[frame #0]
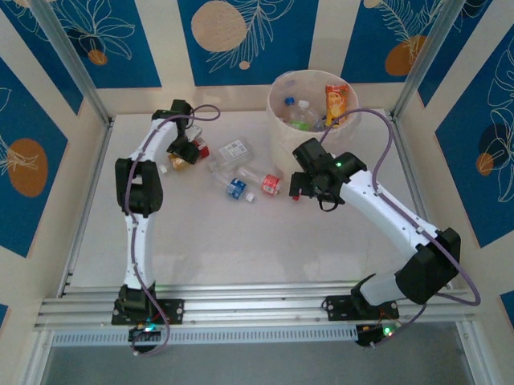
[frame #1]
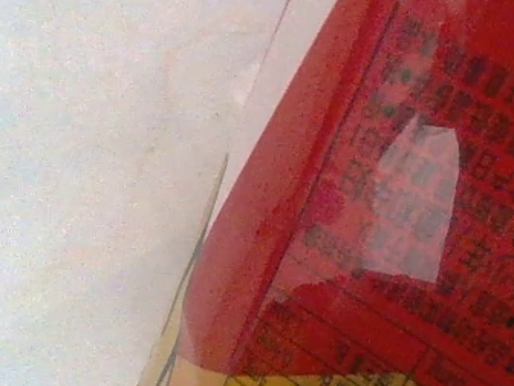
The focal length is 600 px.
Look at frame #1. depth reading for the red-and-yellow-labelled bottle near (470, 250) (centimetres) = 5.8
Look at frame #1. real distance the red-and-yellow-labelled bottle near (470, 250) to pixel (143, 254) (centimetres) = 9.3
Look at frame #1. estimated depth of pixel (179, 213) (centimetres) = 13.3
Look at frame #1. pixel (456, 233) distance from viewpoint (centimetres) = 5.9
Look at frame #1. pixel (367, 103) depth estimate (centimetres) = 6.6
